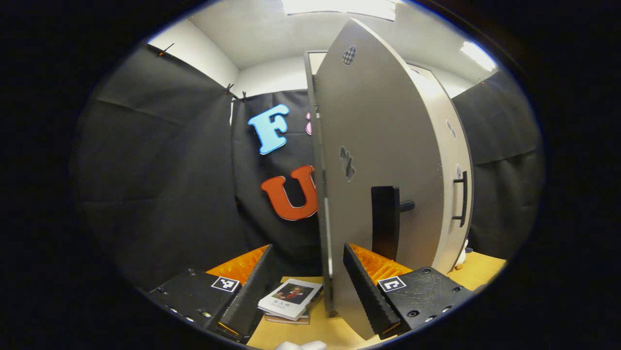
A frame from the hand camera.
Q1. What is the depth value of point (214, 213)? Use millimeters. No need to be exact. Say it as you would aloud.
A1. six hundred twenty-three millimetres

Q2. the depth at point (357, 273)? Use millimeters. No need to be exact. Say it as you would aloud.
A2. ninety millimetres

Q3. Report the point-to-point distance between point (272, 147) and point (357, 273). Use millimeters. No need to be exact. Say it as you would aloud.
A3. eight hundred sixty-eight millimetres

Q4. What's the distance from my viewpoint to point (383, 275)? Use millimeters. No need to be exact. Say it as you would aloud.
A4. seventy-five millimetres

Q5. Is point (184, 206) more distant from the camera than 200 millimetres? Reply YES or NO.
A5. YES

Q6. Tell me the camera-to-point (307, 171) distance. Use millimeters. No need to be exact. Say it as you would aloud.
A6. eight hundred seventy millimetres

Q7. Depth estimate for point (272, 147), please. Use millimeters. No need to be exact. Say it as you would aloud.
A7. eight hundred seventy-two millimetres

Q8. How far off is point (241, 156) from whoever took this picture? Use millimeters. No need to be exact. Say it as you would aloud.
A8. eight hundred fifty-two millimetres

